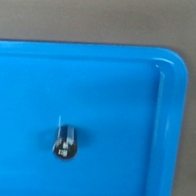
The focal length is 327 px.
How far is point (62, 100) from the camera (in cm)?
43.3
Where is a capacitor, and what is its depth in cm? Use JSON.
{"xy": [65, 142], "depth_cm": 39.5}
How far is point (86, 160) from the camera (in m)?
0.456
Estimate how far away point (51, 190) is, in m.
0.469
